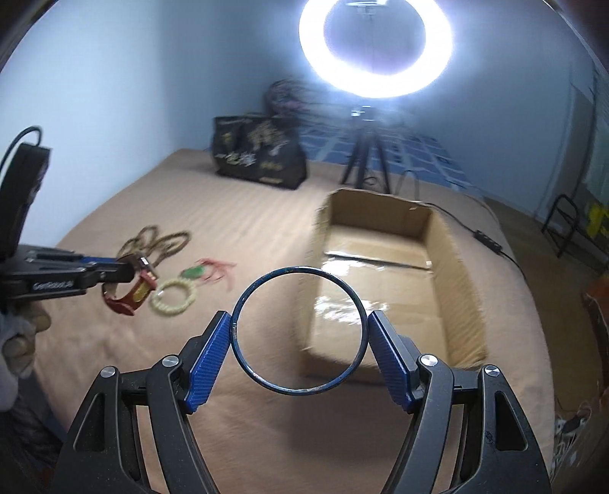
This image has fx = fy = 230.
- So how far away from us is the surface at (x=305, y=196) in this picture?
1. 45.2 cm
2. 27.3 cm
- 1
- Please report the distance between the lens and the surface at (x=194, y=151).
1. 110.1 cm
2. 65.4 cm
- 2
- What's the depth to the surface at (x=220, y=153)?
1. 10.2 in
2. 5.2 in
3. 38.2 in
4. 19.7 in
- 4
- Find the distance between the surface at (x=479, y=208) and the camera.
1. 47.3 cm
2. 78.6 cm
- 1
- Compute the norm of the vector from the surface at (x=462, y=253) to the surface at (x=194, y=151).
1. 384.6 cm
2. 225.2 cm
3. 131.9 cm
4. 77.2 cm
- 4
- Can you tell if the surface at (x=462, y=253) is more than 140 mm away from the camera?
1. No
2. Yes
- 2
